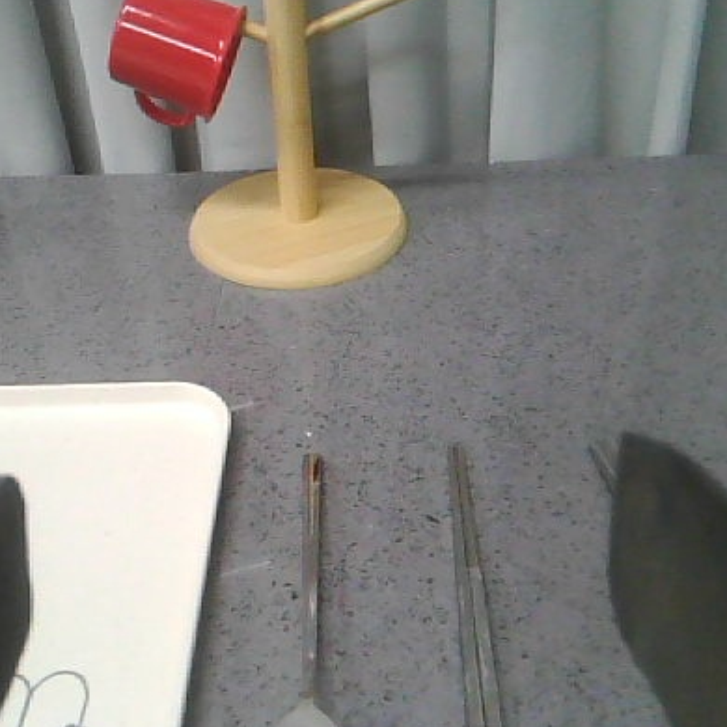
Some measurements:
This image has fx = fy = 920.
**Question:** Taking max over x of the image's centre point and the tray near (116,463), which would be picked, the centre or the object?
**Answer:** The centre

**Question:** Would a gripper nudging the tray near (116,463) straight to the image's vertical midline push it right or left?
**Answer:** Right

